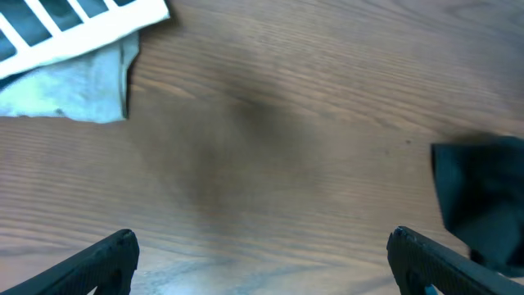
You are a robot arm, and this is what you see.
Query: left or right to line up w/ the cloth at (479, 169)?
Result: I'd say right.
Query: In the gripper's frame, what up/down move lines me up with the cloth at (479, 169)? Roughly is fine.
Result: You'd move 11 centimeters down.
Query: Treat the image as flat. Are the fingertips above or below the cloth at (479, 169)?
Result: In the image, the fingertips are below the cloth at (479, 169).
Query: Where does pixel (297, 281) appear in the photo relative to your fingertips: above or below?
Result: Pixel (297, 281) appears below the fingertips in the photo.
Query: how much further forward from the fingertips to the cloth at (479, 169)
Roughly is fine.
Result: Roughly 23 centimeters.
